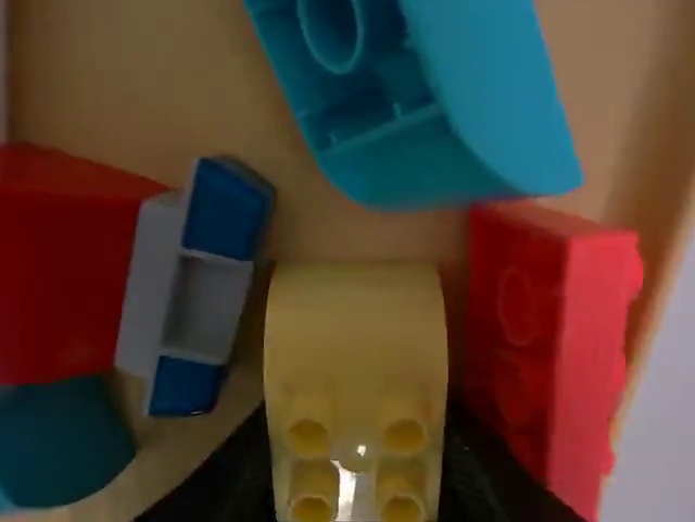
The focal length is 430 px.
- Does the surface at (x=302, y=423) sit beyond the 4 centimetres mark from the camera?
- Yes
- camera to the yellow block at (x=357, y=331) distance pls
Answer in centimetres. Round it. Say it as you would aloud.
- Eight centimetres
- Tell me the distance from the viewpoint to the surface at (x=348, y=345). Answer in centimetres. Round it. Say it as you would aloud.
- Seven centimetres
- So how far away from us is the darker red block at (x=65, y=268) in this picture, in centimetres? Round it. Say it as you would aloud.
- Seven centimetres
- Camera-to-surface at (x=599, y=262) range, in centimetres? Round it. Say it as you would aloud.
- Six centimetres
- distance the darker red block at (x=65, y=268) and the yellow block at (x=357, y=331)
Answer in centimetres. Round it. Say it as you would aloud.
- Five centimetres
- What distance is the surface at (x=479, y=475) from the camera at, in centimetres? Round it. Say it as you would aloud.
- Six centimetres
